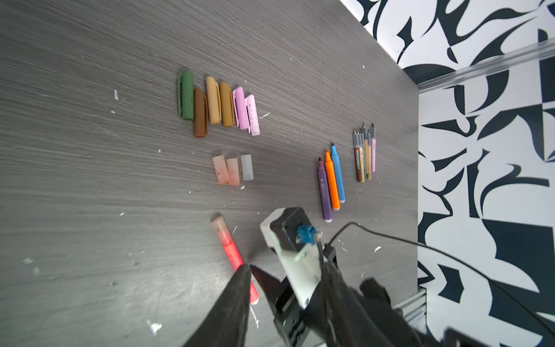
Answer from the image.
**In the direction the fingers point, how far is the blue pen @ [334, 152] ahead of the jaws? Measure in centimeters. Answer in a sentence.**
The fingertips would draw even with the blue pen @ [334, 152] after a forward move of 32 cm.

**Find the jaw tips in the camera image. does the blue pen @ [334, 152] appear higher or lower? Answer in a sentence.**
The blue pen @ [334, 152] is higher in the camera image.

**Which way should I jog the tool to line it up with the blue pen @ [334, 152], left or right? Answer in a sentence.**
The lateral correction needed for the blue pen @ [334, 152] is to the right.

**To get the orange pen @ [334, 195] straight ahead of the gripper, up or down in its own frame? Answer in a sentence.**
To aim directly at the orange pen @ [334, 195], the end effector must shift, in its own frame, down.

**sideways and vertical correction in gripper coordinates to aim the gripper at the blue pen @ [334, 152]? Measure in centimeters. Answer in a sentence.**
To line the gripper up with the blue pen @ [334, 152] in its own frame, it should move 11 cm to the right and 8 cm down.

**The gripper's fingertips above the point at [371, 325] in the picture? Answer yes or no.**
Yes.

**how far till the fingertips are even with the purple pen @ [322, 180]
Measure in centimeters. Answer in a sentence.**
For the fingertips to be even with the purple pen @ [322, 180], the arm must advance 27 cm.

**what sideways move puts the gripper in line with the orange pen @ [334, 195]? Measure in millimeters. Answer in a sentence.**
The off-center distance of the orange pen @ [334, 195] from the gripper centerline is 109 mm to the right.

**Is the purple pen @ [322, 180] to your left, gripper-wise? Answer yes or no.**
no

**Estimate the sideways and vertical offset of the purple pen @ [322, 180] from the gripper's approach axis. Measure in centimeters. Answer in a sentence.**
To center the purple pen @ [322, 180] on the tool axis, the gripper moves 8 cm to the right and 11 cm down.

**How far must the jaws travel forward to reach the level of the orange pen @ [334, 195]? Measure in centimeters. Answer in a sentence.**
Moving straight along its axis, the tool tip reaches the level of the orange pen @ [334, 195] after 28 cm.

